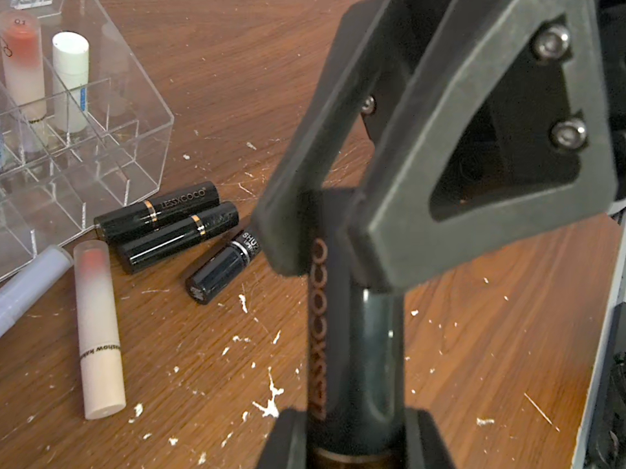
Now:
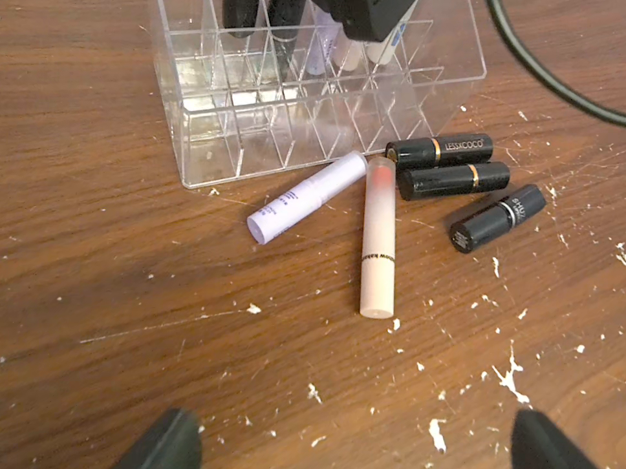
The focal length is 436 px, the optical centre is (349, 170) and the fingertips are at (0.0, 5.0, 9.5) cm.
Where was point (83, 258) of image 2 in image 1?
out of view
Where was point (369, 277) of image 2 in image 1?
[90, 376]
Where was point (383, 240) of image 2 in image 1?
[101, 330]
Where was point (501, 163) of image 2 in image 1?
[230, 202]
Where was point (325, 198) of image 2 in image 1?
[19, 310]
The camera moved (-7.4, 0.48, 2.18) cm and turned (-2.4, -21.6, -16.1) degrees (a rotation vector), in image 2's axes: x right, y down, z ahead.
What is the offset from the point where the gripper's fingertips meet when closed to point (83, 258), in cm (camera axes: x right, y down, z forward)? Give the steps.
Match in image 1: out of view, so can't triangulate
Depth ≈ 21.7 cm
Right of the camera ≈ -13.2 cm
Down from the camera ≈ 4.0 cm
Offset = (right, down, depth) − fingertips = (-13.2, 4.0, 21.7) − (0.0, 5.0, 9.5) = (-13.2, -1.0, 12.2) cm
Between the fingers? no
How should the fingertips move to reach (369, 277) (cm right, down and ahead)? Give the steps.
Match in image 1: (90, 376)
Lens distortion: small
With the camera's turn undone = (90, 376) rotated by (2.4, 21.6, 16.1) degrees = (244, 280)
Parallax in x = 244 − 369 = -125 px
Pixels from centre = 244 − 349 = -105 px
Depth = (focal length × move right − pixels from centre × move ahead) ÷ parallax = (436 × (-7.4) − (-105) × 2.18) ÷ (-125) = (-3226.4 − (-228.9)) ÷ (-125) = -2997.5 ÷ (-125) = 24.0 cm
Right of the camera ≈ 1.1 cm
Down from the camera ≈ 5.4 cm
Offset = (right, down, depth) − fingertips = (1.1, 5.4, 24.0) − (0.0, 5.0, 9.5) = (1.1, 0.4, 14.5) cm
Between the fingers? no
